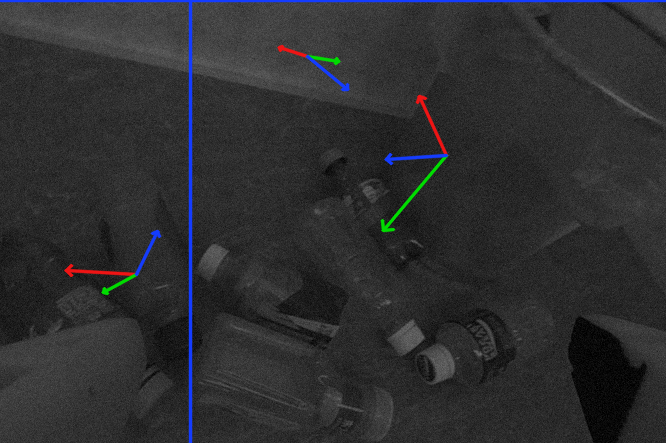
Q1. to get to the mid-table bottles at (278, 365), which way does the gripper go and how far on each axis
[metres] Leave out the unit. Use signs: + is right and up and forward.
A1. -0.055, -0.191, +0.157

